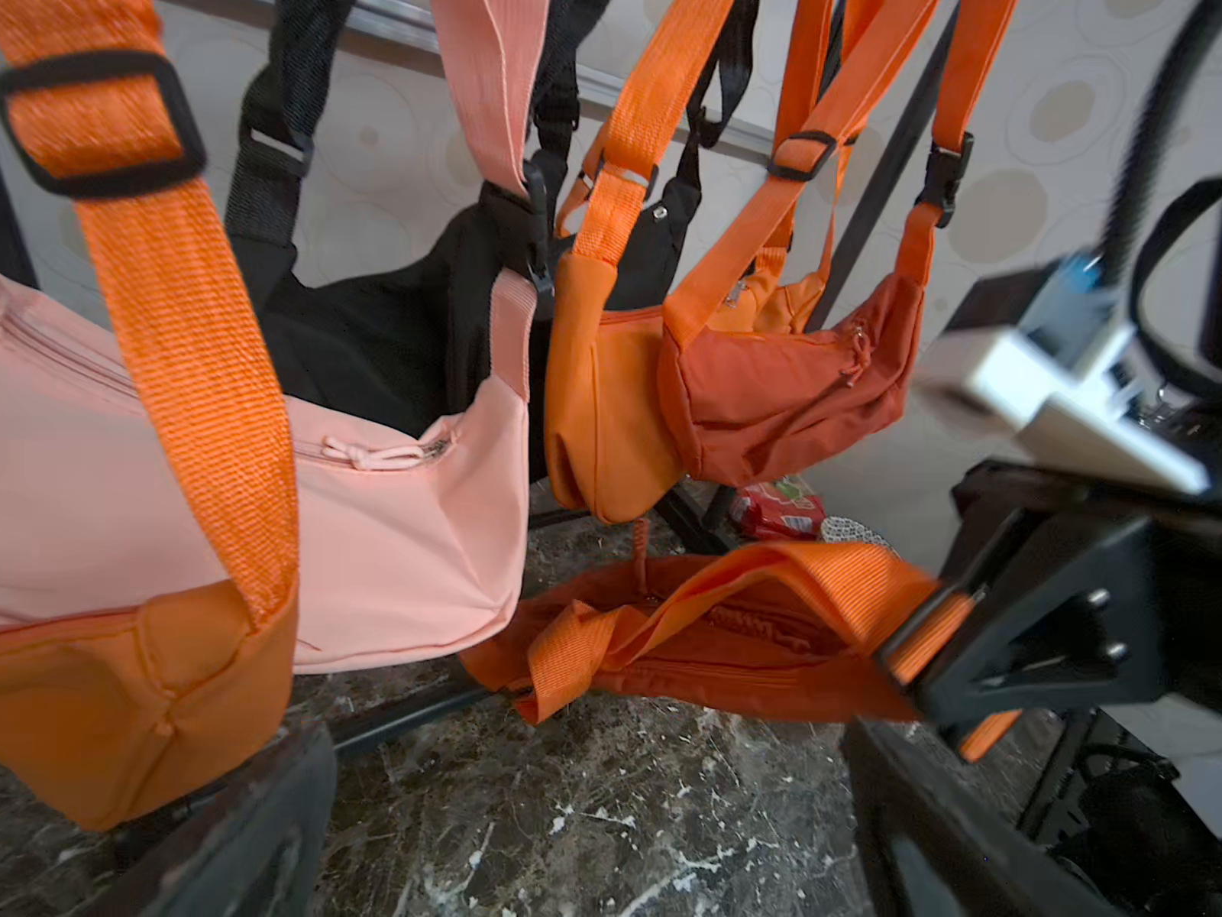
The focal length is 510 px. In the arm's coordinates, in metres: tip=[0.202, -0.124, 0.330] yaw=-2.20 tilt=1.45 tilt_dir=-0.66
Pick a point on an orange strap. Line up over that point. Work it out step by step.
Orange strap: at (194, 354)
Going straight down, the gripper lands: below the picture
Offset right in the picture ≈ -0.091 m
Offset up in the picture ≈ 0.047 m
Picture right, in the arm's axes = (cos(yaw), sin(yaw)) = (cos(-2.20), sin(-2.20)) = (-0.589, -0.808)
Picture up, in the arm's axes = (-sin(yaw), cos(yaw)) = (0.808, -0.589)
Move = offset right × picture right + offset up × picture up = -0.091 × (-0.589, -0.808) + 0.047 × (0.808, -0.589) = (0.092, 0.046) m
Target = tip + move = (0.202, -0.124) + (0.092, 0.046) = (0.294, -0.078) m
Length of the move = √(0.092² + 0.046²) = 0.103 m
Lined up to begin with (within 0.02 m)? 0.103 ≥ 0.02, so no
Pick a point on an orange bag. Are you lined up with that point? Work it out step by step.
Orange bag: at (117, 704)
Going straight down, the gripper lands: below the picture
Offset right in the picture ≈ -0.104 m
Offset up in the picture ≈ 0.021 m
Picture right, in the arm's axes = (cos(yaw), sin(yaw)) = (cos(-2.20), sin(-2.20)) = (-0.589, -0.808)
Picture up, in the arm's axes = (-sin(yaw), cos(yaw)) = (0.808, -0.589)
Move = offset right × picture right + offset up × picture up = -0.104 × (-0.589, -0.808) + 0.021 × (0.808, -0.589) = (0.078, 0.072) m
Target = tip + move = (0.202, -0.124) + (0.078, 0.072) = (0.280, -0.052) m
Length of the move = √(0.078² + 0.072²) = 0.106 m
Lined up (within 0.02 m)? 0.106 ≥ 0.02, so no
